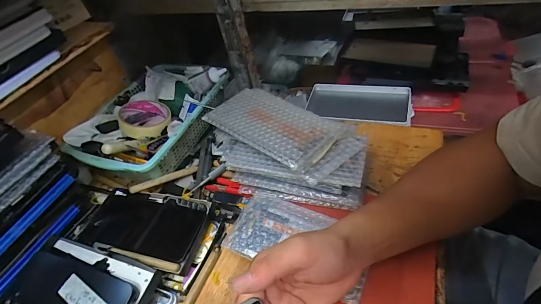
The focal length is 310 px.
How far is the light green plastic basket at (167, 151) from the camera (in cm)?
54.7
